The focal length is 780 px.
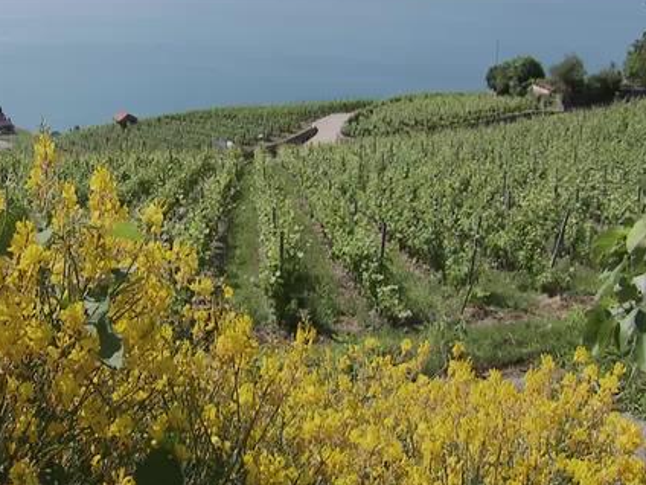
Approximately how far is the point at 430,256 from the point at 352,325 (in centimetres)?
351

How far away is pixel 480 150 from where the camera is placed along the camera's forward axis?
2804 centimetres

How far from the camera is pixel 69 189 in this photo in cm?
245

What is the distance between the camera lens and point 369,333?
11950mm

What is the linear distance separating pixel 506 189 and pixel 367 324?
24.4 feet

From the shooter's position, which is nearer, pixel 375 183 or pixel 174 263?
pixel 174 263

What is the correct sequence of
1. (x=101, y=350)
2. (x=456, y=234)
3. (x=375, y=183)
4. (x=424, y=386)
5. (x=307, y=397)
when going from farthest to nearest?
(x=375, y=183) → (x=456, y=234) → (x=424, y=386) → (x=307, y=397) → (x=101, y=350)

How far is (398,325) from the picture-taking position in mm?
12623

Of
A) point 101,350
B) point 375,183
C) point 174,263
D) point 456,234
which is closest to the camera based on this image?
point 101,350

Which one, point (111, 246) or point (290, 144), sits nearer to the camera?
point (111, 246)

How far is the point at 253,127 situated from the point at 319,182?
2851 cm

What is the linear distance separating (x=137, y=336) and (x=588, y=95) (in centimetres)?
4626

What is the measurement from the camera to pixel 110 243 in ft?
7.71

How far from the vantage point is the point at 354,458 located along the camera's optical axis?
3.09 meters

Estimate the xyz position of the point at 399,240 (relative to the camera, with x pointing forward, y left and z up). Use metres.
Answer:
(16.62, -1.65, 0.06)

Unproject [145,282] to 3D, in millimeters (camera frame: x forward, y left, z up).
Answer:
(2455, 554, -124)

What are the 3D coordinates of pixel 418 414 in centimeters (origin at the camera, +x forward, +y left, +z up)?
(362, -44, -78)

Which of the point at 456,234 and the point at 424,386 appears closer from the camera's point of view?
the point at 424,386

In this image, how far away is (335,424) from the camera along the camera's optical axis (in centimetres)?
285

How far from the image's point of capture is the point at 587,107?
144ft

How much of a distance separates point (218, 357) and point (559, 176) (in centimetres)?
1977

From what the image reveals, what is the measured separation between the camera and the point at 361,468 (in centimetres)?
311

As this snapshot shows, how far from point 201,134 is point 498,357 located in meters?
40.7
